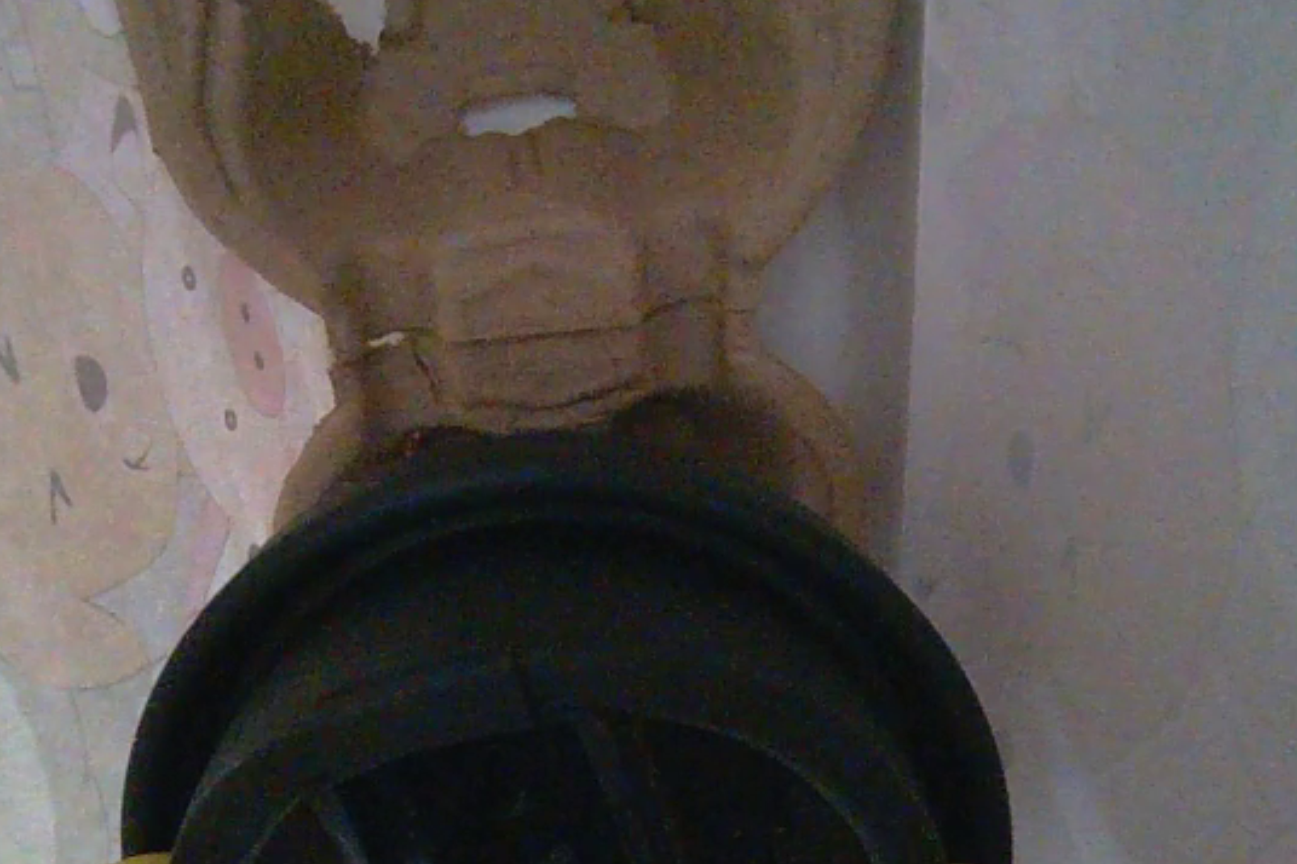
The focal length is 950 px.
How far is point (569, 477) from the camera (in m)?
0.08
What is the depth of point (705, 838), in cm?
7.8
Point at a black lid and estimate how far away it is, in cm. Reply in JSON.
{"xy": [562, 780], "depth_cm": 7.6}
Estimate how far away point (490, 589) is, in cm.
8.0
